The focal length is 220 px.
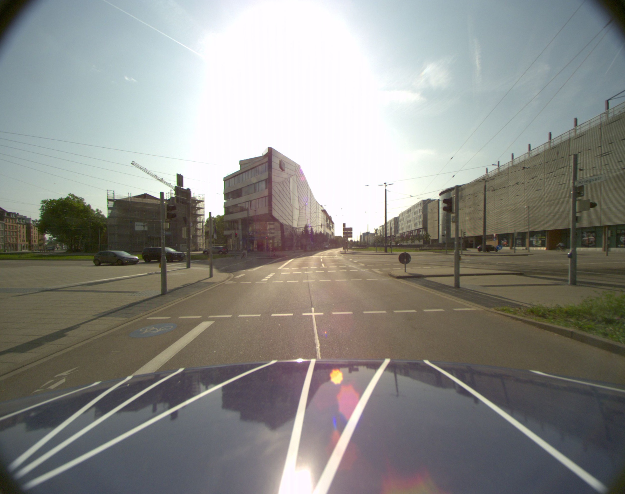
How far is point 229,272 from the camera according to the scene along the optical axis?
49.8 ft

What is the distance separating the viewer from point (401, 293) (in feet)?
25.0

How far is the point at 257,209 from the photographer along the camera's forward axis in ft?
162

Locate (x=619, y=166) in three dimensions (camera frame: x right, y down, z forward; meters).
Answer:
(47.88, -12.96, 34.39)

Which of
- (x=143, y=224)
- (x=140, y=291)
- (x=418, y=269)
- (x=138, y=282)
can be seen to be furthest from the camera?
(x=143, y=224)

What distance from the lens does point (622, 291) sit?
703 centimetres

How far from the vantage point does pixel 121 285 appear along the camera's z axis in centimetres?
944

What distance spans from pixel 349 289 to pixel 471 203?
90601 millimetres

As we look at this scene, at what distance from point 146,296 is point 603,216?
62.5 m

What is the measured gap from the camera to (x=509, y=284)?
861 cm

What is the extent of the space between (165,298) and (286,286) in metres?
4.29

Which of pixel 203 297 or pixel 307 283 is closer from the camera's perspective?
pixel 203 297

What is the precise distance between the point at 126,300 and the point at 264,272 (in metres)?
8.04

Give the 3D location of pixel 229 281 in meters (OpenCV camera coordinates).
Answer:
(-4.41, 1.65, 11.51)

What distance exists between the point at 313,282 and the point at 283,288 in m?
1.76

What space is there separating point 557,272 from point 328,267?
13480 mm

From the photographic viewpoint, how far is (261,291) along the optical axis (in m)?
8.46

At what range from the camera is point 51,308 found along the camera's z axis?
6.06 m

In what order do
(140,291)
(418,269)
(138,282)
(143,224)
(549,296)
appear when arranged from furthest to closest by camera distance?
(143,224), (418,269), (138,282), (140,291), (549,296)

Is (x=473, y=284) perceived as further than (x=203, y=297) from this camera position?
Yes

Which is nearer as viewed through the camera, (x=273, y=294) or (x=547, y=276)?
(x=273, y=294)

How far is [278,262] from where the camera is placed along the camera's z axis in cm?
2202

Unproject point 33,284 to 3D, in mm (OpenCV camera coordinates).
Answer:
(-12296, 1552, 9627)
